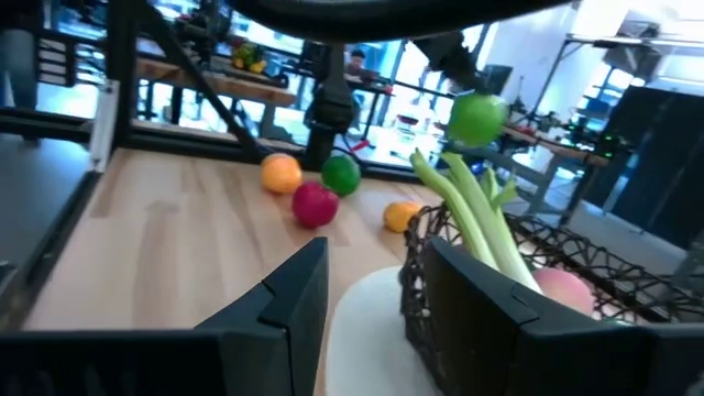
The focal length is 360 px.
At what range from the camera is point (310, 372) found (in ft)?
0.260

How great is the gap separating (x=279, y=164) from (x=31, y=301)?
36.8cm

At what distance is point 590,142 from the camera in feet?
11.192

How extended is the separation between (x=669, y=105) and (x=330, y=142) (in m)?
4.455

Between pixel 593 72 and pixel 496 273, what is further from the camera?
pixel 593 72

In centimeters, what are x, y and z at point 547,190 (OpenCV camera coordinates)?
(199.4, -7.9, 359.1)

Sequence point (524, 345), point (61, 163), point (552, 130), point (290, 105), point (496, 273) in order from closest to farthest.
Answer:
point (524, 345)
point (496, 273)
point (61, 163)
point (290, 105)
point (552, 130)

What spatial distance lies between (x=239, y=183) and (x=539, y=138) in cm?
354.9

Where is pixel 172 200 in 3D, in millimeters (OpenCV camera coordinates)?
(-241, 3, 488)

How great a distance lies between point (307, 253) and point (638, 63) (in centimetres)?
509.9

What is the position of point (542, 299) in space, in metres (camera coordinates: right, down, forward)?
(0.037, 0.019, 0.068)

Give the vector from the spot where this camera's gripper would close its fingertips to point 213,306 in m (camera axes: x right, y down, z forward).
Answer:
(-0.136, 0.081, 0.223)

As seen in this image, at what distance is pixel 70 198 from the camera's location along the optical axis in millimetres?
427

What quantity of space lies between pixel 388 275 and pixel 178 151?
43.5cm

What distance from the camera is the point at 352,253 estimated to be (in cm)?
48.8

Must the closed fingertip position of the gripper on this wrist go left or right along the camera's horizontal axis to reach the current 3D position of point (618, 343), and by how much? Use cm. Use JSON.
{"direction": "right", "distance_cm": 1.9}

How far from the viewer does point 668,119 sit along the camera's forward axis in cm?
362.3

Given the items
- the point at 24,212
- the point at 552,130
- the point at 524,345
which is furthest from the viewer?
the point at 552,130

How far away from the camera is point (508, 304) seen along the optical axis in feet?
0.216

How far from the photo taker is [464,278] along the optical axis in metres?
0.077

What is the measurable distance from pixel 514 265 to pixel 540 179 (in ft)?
12.066

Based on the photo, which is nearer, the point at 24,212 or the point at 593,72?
the point at 24,212

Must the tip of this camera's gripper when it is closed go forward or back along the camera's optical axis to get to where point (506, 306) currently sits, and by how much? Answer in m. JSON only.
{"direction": "back", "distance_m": 0.044}

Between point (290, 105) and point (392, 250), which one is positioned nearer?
point (392, 250)

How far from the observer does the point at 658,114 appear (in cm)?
367.3

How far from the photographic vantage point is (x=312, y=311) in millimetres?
79

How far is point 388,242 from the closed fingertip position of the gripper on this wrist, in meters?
0.441
